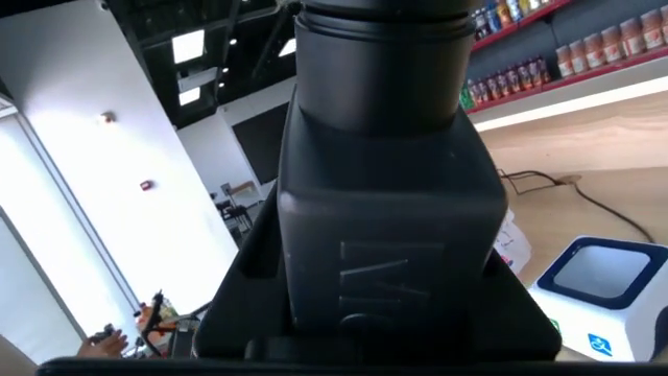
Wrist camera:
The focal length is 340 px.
Distance from pixel (626, 51) to pixel (46, 91), in metres? No need to be exact. -> 3.7 m
How much is the distance from the bottle at (595, 49) to the white wall at (94, 136), in metres? No need to be exact. -> 3.3 m
is the bottle at (595, 49) nearer to camera compared to pixel (638, 166)
(Y/N) -> N
How much more distant from the viewpoint is the white wall at (94, 136) than pixel (626, 51), in metres? No need to be exact. -> 1.1 m
What's the distance to pixel (70, 30) from the camera position, in metres? No need to be exact. -> 2.6 m
Could you check which is nearer to the camera, pixel (587, 212) or pixel (553, 141)? -> pixel (587, 212)
Estimate how far from the lens pixel (46, 91) is. Use metres. No need to be exact. -> 2.5 m
